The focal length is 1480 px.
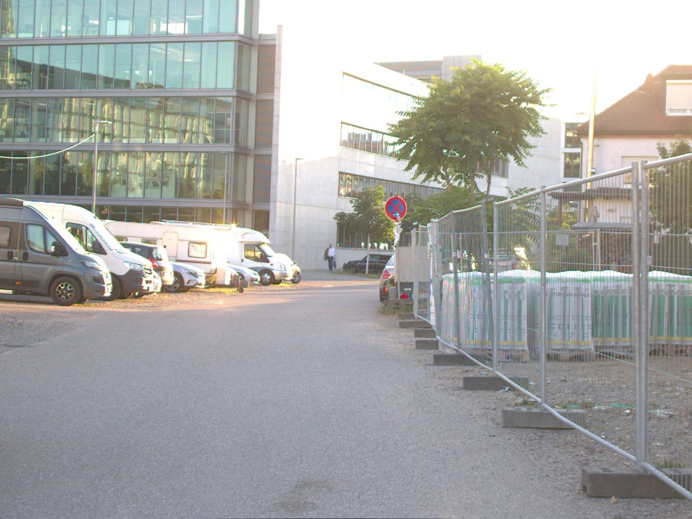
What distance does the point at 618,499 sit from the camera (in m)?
8.72

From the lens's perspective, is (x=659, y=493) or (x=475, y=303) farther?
(x=475, y=303)

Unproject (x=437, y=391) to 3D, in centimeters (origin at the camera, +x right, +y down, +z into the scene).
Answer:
(97, 139, 1573)

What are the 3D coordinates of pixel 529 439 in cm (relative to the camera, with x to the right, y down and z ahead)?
(145, 141, 1178)

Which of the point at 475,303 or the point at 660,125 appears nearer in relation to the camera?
the point at 475,303

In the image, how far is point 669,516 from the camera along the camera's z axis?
334 inches

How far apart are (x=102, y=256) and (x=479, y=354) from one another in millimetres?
19825

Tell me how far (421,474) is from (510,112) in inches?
1113

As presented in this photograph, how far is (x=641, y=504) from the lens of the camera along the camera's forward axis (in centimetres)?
874

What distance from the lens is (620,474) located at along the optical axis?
992 cm

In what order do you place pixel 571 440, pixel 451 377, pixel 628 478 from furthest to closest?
pixel 451 377
pixel 571 440
pixel 628 478

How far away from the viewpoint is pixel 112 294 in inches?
1449

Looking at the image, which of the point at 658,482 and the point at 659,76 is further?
the point at 659,76

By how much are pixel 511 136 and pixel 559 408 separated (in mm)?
23146

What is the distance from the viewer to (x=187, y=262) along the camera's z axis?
167 feet

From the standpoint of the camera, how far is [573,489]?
928cm

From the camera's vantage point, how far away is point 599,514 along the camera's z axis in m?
8.46

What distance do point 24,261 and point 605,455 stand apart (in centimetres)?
2760

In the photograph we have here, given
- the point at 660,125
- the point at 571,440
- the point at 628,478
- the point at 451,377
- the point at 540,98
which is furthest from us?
the point at 660,125

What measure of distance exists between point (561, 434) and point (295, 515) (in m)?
4.41

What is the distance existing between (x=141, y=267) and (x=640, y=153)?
2269cm

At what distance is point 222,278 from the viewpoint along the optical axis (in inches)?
2212

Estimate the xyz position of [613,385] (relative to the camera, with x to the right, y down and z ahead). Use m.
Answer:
(2.98, 1.39, 16.58)
